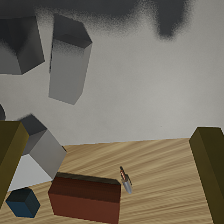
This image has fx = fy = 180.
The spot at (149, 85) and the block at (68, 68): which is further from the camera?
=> The spot at (149, 85)
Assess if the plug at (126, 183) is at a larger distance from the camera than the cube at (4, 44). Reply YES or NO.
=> YES
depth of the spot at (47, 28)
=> 17 centimetres
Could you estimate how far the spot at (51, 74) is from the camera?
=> 16 centimetres
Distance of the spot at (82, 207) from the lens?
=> 27 centimetres
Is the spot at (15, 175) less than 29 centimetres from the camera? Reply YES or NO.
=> YES
